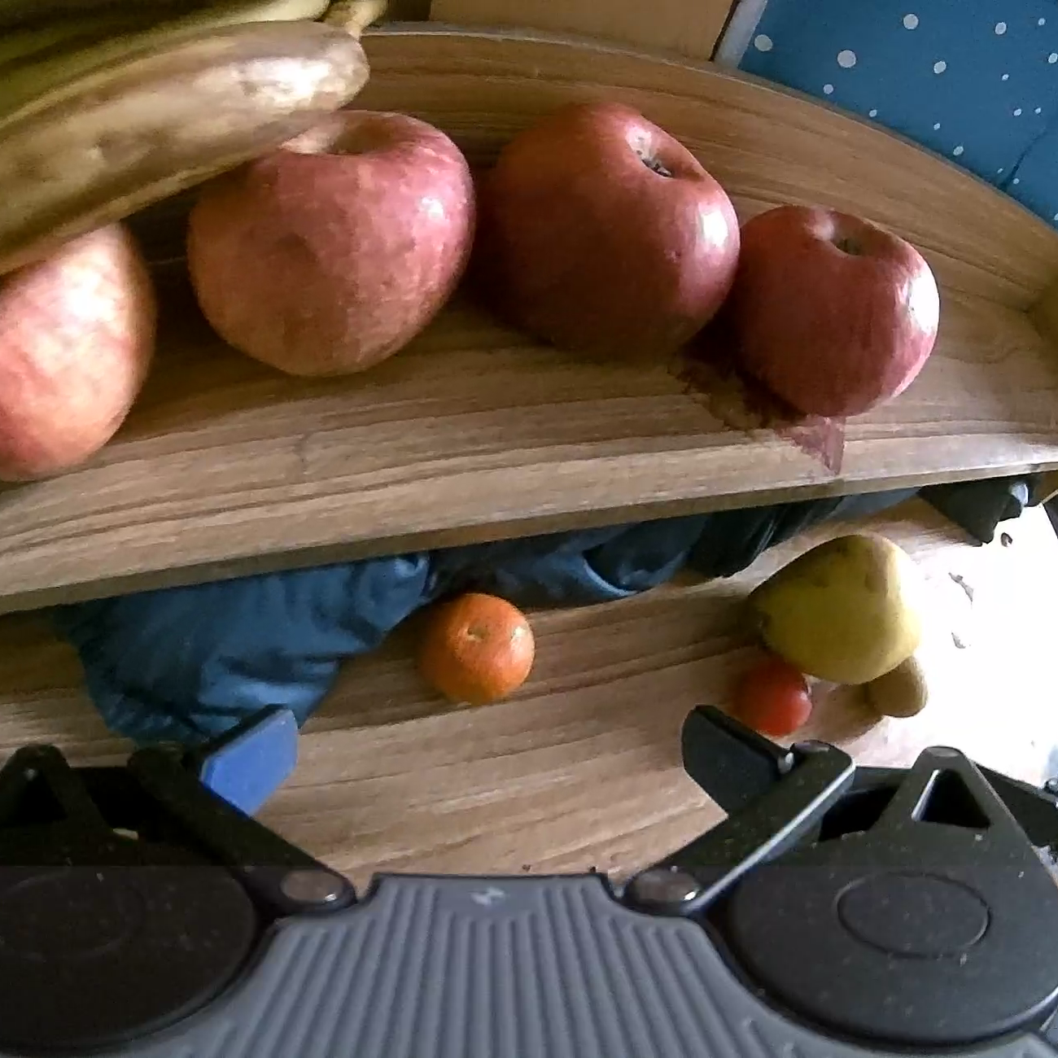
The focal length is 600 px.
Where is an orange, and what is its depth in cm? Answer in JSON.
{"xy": [477, 648], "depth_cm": 16.6}
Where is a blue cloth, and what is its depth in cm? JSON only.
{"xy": [225, 644], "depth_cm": 14.0}
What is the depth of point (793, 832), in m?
0.07
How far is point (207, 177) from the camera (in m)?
0.08
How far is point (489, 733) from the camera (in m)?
0.18
